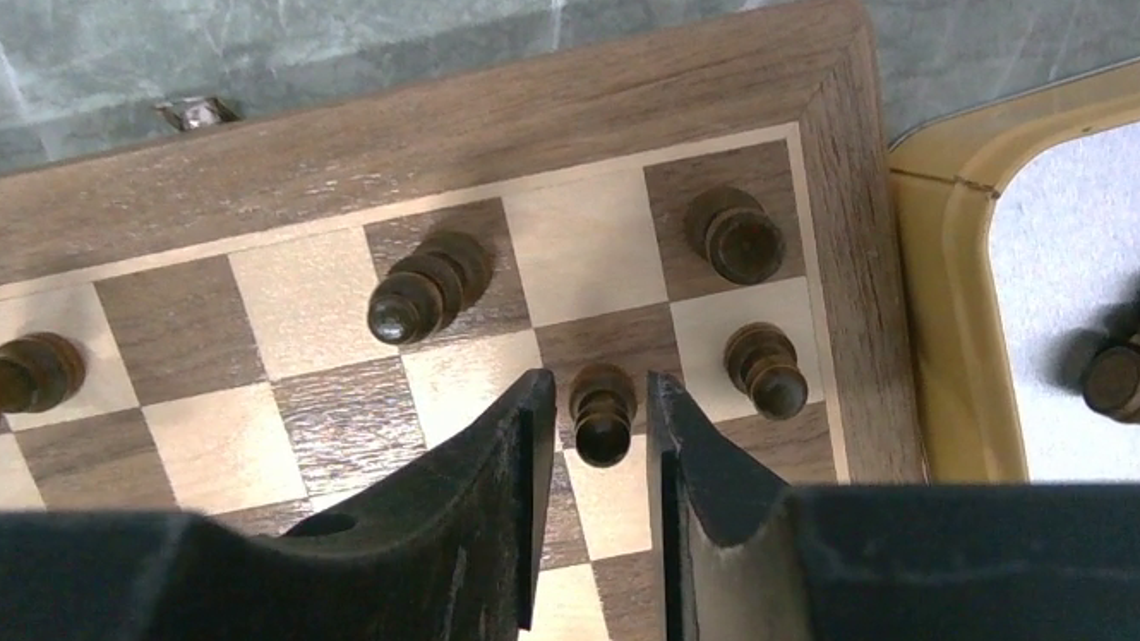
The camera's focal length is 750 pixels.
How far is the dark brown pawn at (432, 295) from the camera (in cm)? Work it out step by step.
Physical size ~ 1.4 cm
Edges: (401, 261), (453, 318)
Apparent size = sqrt((453 - 401)**2 + (318 - 261)**2) = 77 px
Depth = focal length * physical size / apparent size = 750 * 1.4 / 77 = 13.6 cm
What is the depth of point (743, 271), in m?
0.13
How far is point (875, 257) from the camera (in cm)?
16.3
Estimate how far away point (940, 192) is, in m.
0.14
